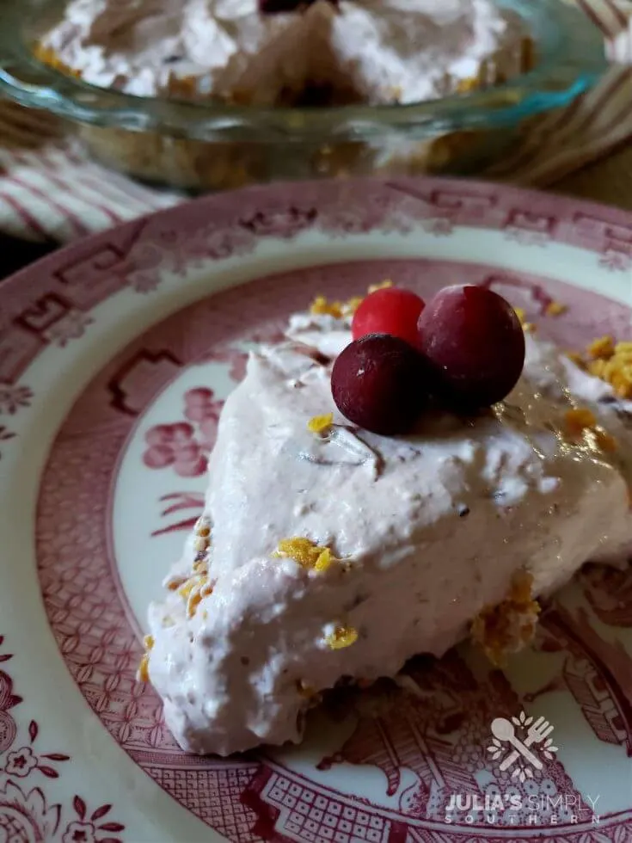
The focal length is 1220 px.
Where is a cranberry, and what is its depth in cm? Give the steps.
Location: (472, 345)
Edge pixels: (453, 286), (491, 403)
Apparent span = √((491 − 453)² + (403 − 286)²) = 123 px
Physical span ≈ 1.8 cm
Distance = focal length × physical span ÷ apparent span = 1220 × 1.8 ÷ 123 = 17.9 cm
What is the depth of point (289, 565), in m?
0.17
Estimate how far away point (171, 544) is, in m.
0.20
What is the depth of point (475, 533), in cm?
17.4
